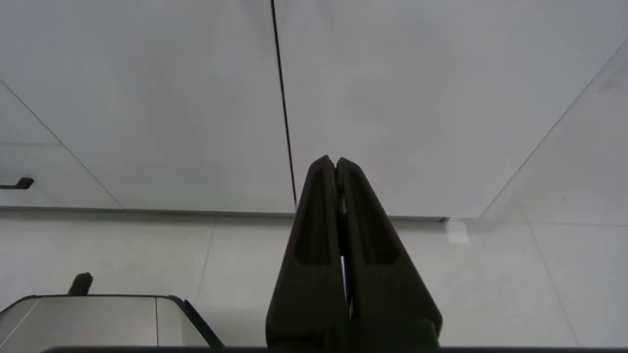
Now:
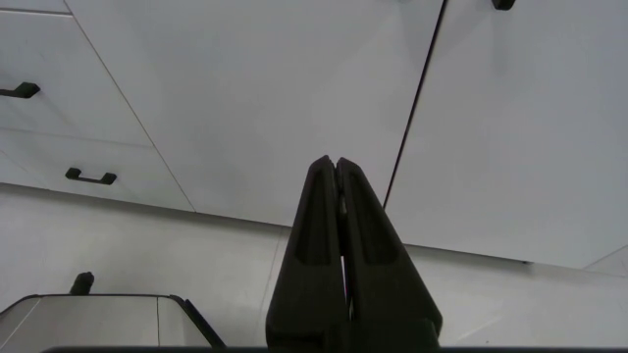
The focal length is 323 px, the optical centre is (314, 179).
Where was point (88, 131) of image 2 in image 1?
out of view
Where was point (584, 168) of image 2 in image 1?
[444, 118]
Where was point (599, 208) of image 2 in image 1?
[472, 156]
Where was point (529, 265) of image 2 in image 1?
[445, 223]
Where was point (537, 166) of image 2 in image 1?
[405, 121]
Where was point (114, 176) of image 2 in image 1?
[31, 181]
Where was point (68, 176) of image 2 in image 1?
out of view
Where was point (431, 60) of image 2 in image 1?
[274, 28]
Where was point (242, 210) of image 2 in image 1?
[166, 200]
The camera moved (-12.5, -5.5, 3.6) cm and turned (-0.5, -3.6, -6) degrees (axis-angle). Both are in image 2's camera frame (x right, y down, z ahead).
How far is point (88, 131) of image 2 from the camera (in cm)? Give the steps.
Match in image 1: out of view, so can't triangulate
Estimated depth ≈ 54.0 cm
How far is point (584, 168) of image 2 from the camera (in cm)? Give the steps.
Match in image 1: (444, 118)
Lens distortion: small
Corrected for the turn = (444, 118) rotated by (0.5, 3.6, 6) degrees = (474, 129)
Shift in x = 474 − 584 = -110 px
Pixels from centre = 474 − 314 = 160 px
Depth = (focal length × move right − pixels from centre × move ahead) ÷ shift = (323 × (-12.5) − 160 × 3.6) ÷ (-110) = (-4037.5 − 576) ÷ (-110) = -4613.5 ÷ (-110) = 41.9 cm
